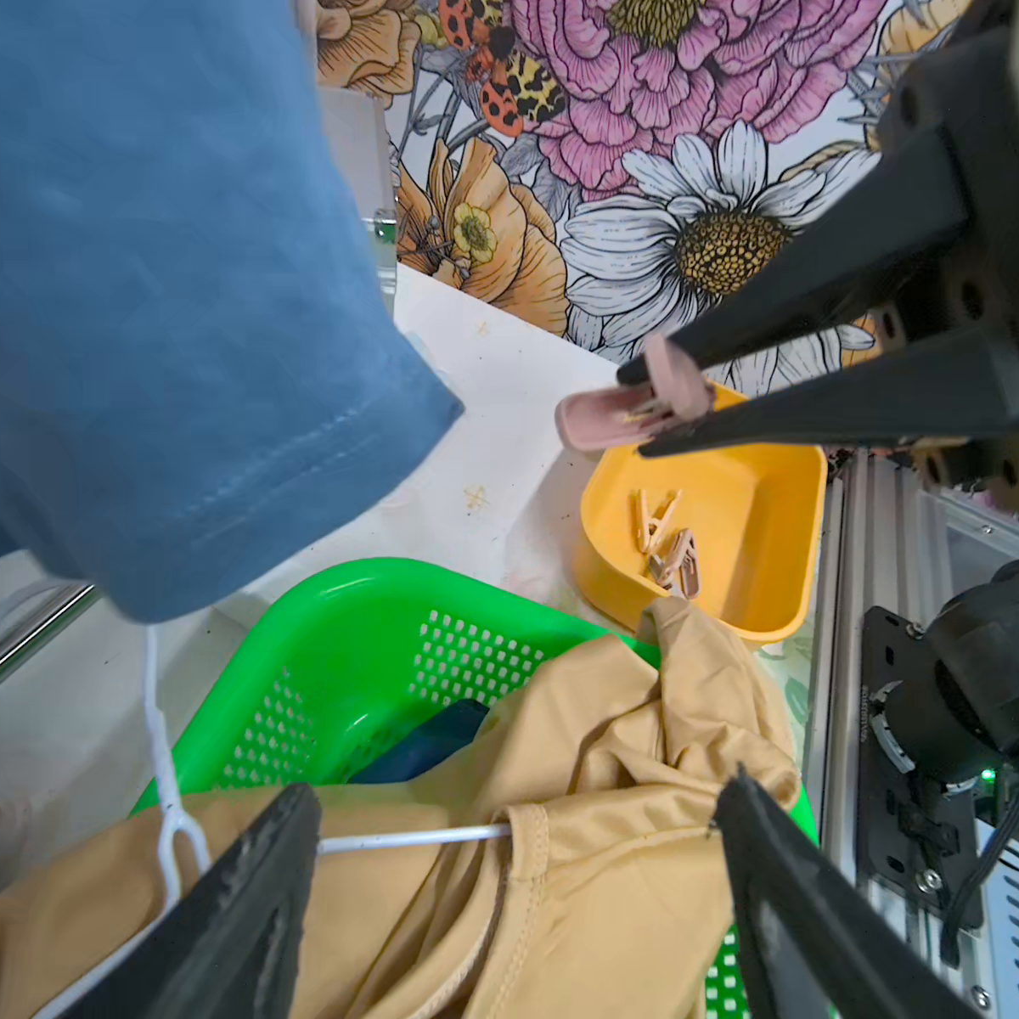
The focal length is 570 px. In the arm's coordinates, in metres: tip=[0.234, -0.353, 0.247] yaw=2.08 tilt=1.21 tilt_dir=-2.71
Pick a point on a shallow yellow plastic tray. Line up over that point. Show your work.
Shallow yellow plastic tray: at (770, 530)
Going straight down, the gripper lands at: (447, 930)
Error right in the image ~ 0.259 m
Error up in the image ~ 0.277 m
Image right, in the arm's axes = (cos(yaw), sin(yaw)) = (cos(2.08), sin(2.08)) = (-0.487, 0.873)
Image up, in the arm's axes = (-sin(yaw), cos(yaw)) = (-0.873, -0.487)
Move = error right * image right + error up * image up = 0.259 * (-0.487, 0.873) + 0.277 * (-0.873, -0.487) = (-0.368, 0.091) m
New position = tip + move = (0.234, -0.353) + (-0.368, 0.091) = (-0.134, -0.262) m
Length of the move = sqrt((-0.368)**2 + 0.091**2) = 0.379 m
Lined up to begin with (within 0.02 m)? 0.379 >= 0.02, so no
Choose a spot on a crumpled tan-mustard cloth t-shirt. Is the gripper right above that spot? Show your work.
Crumpled tan-mustard cloth t-shirt: at (610, 706)
Going straight down, the gripper lands at: (447, 930)
Error right in the image ~ 0.066 m
Error up in the image ~ 0.079 m
Image right, in the arm's axes = (cos(yaw), sin(yaw)) = (cos(2.08), sin(2.08)) = (-0.487, 0.873)
Image up, in the arm's axes = (-sin(yaw), cos(yaw)) = (-0.873, -0.487)
Move = error right * image right + error up * image up = 0.066 * (-0.487, 0.873) + 0.079 * (-0.873, -0.487) = (-0.101, 0.019) m
New position = tip + move = (0.234, -0.353) + (-0.101, 0.019) = (0.133, -0.334) m
Length of the move = sqrt((-0.101)**2 + 0.019**2) = 0.103 m
Lined up (within 0.02 m)? 0.103 >= 0.02, so no
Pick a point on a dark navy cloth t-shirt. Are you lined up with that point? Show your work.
Dark navy cloth t-shirt: at (426, 740)
Going straight down, the gripper lands at: (447, 930)
Error right in the image ~ -0.011 m
Error up in the image ~ 0.083 m
Image right, in the arm's axes = (cos(yaw), sin(yaw)) = (cos(2.08), sin(2.08)) = (-0.487, 0.873)
Image up, in the arm's axes = (-sin(yaw), cos(yaw)) = (-0.873, -0.487)
Move = error right * image right + error up * image up = -0.011 * (-0.487, 0.873) + 0.083 * (-0.873, -0.487) = (-0.067, -0.050) m
New position = tip + move = (0.234, -0.353) + (-0.067, -0.050) = (0.167, -0.403) m
Length of the move = sqrt((-0.067)**2 + (-0.050)**2) = 0.084 m
Lined up (within 0.02 m)? 0.084 >= 0.02, so no
